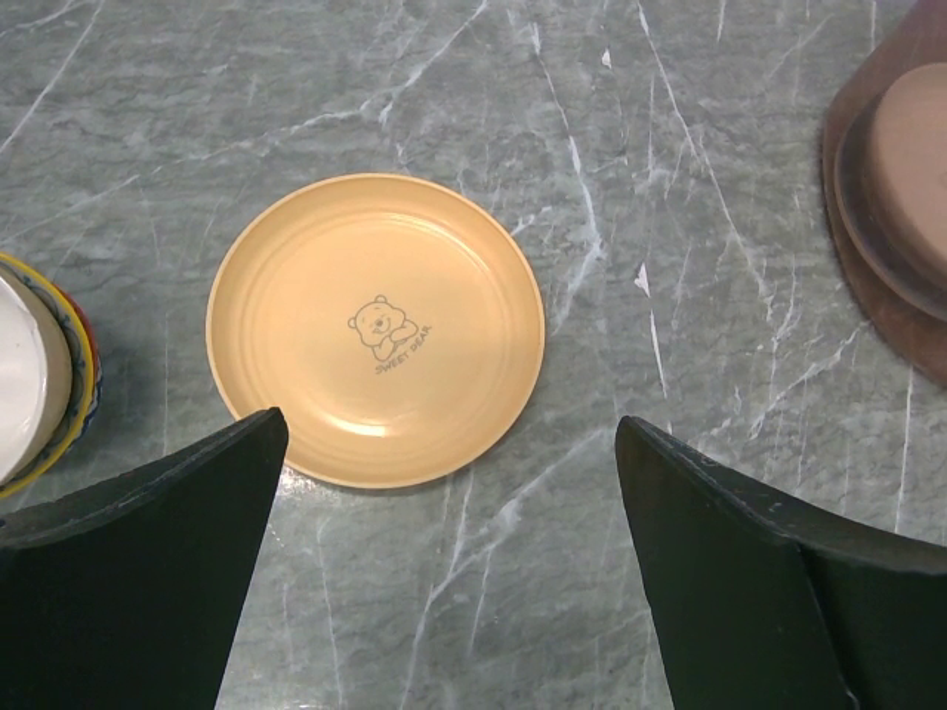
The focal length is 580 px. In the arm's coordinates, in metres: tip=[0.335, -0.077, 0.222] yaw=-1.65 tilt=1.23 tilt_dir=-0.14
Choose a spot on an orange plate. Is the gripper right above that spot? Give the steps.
Orange plate: pixel (376, 303)
Going straight down, the gripper lands at: (406, 506)
Gap right in the picture ≈ -0.025 m
Gap up in the picture ≈ 0.124 m
Picture right, in the arm's axes = (cos(yaw), sin(yaw)) = (cos(-1.65), sin(-1.65)) = (-0.079, -0.997)
Picture up, in the arm's axes = (-sin(yaw), cos(yaw)) = (0.997, -0.079)
Move = gap right * picture right + gap up * picture up = -0.025 * (-0.079, -0.997) + 0.124 * (0.997, -0.079) = (0.126, 0.015) m
Target = tip + move = (0.335, -0.077) + (0.126, 0.015) = (0.461, -0.062) m
Distance to move = sqrt(0.126^2 + 0.015^2) = 0.127 m
Lined up (within 0.02 m)? 0.127 >= 0.02, so no
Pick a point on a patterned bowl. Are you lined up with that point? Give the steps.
Patterned bowl: pixel (83, 354)
Going straight down, the gripper lands at: (406, 506)
Gap right in the picture ≈ -0.156 m
Gap up in the picture ≈ 0.057 m
Picture right, in the arm's axes = (cos(yaw), sin(yaw)) = (cos(-1.65), sin(-1.65)) = (-0.079, -0.997)
Picture up, in the arm's axes = (-sin(yaw), cos(yaw)) = (0.997, -0.079)
Move = gap right * picture right + gap up * picture up = -0.156 * (-0.079, -0.997) + 0.057 * (0.997, -0.079) = (0.069, 0.151) m
Target = tip + move = (0.335, -0.077) + (0.069, 0.151) = (0.404, 0.074) m
Distance to move = sqrt(0.069^2 + 0.151^2) = 0.166 m
Lined up (within 0.02 m)? 0.166 >= 0.02, so no
